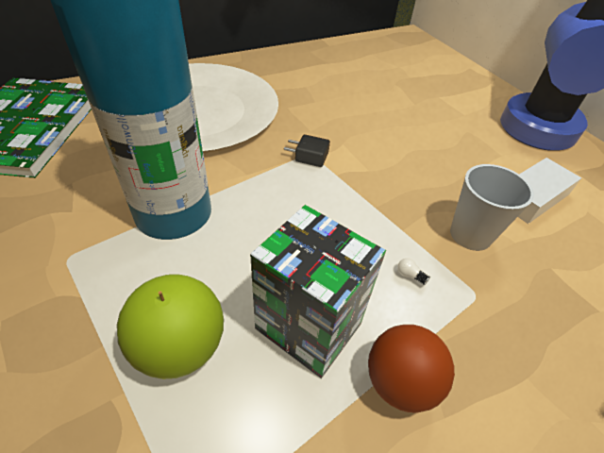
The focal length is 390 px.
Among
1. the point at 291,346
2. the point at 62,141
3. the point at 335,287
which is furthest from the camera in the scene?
the point at 62,141

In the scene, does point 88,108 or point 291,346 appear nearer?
point 291,346

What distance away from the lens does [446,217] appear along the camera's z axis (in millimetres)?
481

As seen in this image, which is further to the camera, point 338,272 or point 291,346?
point 291,346

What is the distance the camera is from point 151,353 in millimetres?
283

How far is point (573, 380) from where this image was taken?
1.150ft

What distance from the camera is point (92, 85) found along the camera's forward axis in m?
0.304

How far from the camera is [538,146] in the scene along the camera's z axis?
585 millimetres

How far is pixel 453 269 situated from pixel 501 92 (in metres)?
0.443

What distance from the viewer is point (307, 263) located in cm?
27.8

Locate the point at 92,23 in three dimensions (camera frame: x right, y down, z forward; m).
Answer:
(-0.141, -0.137, 0.265)

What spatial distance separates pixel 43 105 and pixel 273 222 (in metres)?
0.392

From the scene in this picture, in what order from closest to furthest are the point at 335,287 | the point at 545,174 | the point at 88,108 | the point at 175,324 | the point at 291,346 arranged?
the point at 335,287 → the point at 175,324 → the point at 291,346 → the point at 545,174 → the point at 88,108

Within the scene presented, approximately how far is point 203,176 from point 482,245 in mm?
316

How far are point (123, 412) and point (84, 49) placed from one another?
0.907 feet

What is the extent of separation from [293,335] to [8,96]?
566mm

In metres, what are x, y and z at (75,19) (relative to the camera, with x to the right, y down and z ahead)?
(-0.154, -0.140, 0.266)

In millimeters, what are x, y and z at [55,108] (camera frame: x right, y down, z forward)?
(-353, -169, 562)

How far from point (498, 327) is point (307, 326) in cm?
20.9

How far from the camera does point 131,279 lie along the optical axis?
1.295 ft

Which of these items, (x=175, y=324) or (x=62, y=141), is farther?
(x=62, y=141)

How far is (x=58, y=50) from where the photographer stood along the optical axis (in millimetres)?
696

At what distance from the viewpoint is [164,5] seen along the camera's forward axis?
280 millimetres
